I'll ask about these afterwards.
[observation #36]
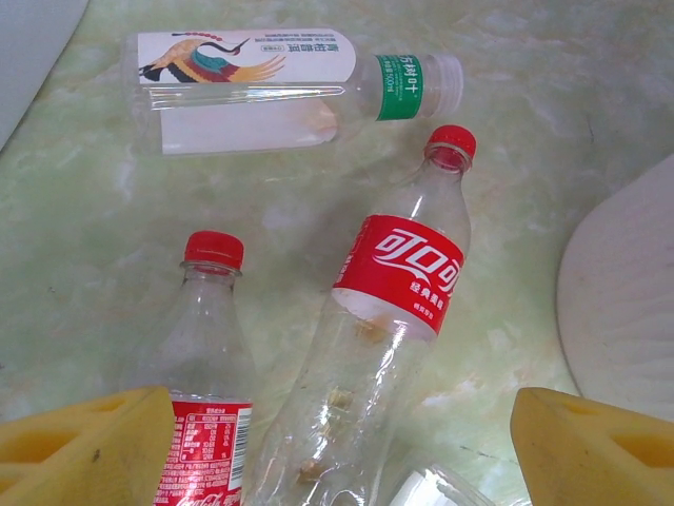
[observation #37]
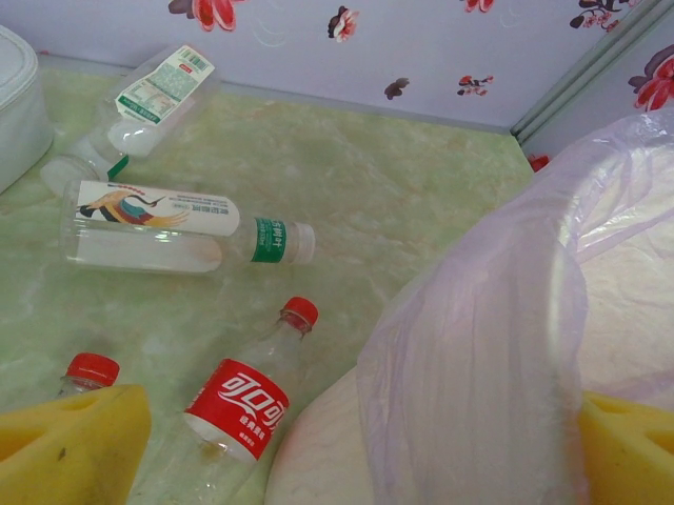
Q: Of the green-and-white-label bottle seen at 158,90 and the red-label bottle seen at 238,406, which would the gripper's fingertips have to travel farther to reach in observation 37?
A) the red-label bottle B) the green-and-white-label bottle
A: B)
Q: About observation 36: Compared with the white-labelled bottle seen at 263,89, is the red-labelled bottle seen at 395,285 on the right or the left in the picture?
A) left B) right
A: B)
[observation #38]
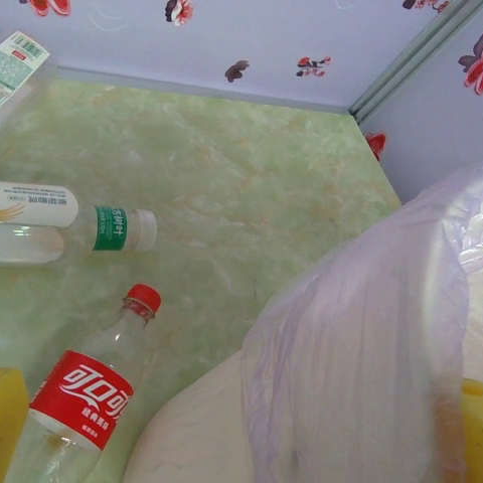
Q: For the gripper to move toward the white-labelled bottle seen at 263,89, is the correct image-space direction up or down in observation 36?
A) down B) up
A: B)
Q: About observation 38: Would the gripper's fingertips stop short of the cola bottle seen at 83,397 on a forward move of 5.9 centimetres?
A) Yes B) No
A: A)
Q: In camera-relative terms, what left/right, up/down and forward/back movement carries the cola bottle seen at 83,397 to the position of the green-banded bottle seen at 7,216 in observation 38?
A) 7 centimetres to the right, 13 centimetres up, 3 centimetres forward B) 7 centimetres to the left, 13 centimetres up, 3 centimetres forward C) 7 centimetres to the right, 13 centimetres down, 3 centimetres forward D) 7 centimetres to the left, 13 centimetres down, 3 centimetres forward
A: B)
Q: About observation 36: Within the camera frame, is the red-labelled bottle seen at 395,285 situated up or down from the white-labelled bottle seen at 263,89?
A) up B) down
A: B)
